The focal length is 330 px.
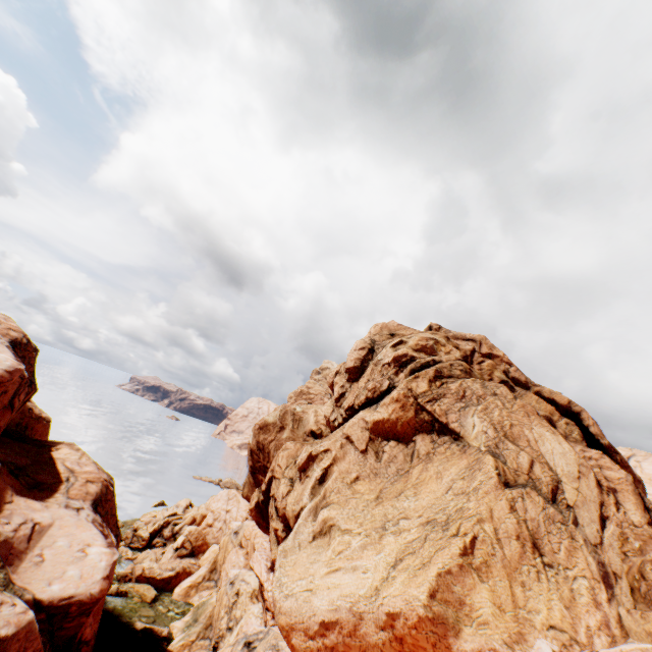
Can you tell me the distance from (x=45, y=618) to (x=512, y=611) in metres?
23.5

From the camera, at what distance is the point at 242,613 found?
93.7ft

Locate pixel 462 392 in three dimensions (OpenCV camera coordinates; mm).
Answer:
(10449, 5127, 25047)

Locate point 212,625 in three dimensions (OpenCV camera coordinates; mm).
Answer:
(-10698, 28161, 30703)

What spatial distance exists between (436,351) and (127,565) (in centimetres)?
4683

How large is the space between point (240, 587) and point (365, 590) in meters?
20.6

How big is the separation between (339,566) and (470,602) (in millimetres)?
6238

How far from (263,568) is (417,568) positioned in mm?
17630

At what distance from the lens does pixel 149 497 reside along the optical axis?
6681 centimetres

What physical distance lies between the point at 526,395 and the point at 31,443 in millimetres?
43063

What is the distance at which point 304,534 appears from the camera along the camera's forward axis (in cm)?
1903

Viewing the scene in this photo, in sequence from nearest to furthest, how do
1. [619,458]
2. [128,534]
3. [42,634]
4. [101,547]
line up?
1. [42,634]
2. [101,547]
3. [619,458]
4. [128,534]

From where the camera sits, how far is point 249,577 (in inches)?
1204

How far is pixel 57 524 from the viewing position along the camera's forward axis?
2097 cm

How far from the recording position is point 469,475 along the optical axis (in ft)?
65.9

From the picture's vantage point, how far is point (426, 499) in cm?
1939

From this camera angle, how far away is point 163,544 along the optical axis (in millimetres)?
47594

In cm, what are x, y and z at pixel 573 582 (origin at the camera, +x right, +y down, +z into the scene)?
(1263, 1310, 1667)

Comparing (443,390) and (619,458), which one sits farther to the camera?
(619,458)

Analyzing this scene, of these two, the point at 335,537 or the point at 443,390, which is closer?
the point at 335,537

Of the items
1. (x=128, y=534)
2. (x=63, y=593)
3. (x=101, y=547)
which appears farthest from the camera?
(x=128, y=534)

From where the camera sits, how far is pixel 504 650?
14.1 metres
